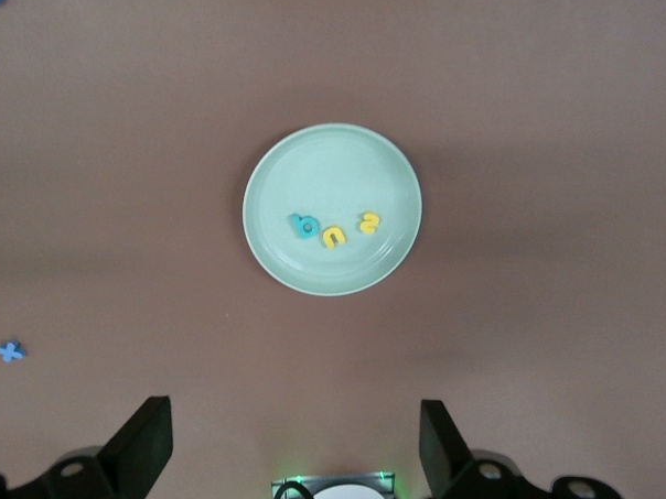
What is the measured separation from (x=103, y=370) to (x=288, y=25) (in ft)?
1.564

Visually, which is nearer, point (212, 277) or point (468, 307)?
point (212, 277)

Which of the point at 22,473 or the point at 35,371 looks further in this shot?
the point at 22,473

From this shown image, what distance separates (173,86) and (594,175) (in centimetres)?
48.4

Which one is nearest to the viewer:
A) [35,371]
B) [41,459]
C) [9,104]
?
[9,104]

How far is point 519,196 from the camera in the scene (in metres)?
0.508

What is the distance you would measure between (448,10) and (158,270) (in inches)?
16.65

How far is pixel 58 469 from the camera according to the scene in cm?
10.3

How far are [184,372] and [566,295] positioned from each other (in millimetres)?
520

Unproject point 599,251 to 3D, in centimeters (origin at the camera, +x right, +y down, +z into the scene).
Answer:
(34.2, 0.3, 54.8)

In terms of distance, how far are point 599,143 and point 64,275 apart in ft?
2.105

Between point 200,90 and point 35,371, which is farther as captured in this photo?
point 35,371

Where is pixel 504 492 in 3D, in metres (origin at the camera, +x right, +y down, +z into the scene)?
(0.039, 0.056, 0.097)

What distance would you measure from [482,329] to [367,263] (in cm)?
19.5

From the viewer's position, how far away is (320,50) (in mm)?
427

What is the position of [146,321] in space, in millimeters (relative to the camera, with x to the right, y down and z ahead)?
(-234, 90, 528)

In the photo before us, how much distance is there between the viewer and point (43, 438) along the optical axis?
586 millimetres

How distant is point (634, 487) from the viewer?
742 millimetres

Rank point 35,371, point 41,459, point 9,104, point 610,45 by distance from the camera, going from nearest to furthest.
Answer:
1. point 9,104
2. point 610,45
3. point 35,371
4. point 41,459

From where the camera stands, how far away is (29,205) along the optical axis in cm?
45.9

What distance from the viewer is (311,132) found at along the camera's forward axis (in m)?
0.441

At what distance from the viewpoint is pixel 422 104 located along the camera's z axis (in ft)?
1.501

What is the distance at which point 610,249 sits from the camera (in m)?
0.548
